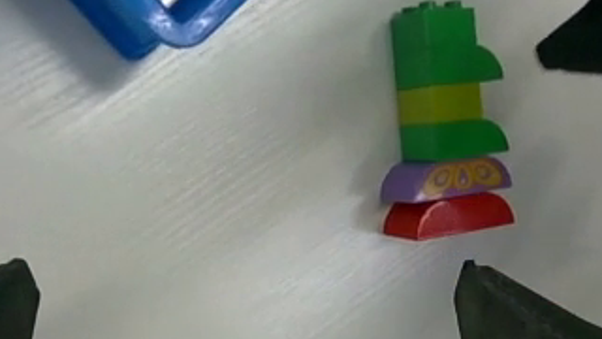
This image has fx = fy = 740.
(1) To push the green brick near (476,136) off the farther of the photo's left and right edges, which side of it do I poke, right or left?
Solution: right
(2) If this image were a map with north pointing up, which of the yellow-green brick near (443,102) or the purple brick near (412,183) would lie further north?
Solution: the yellow-green brick
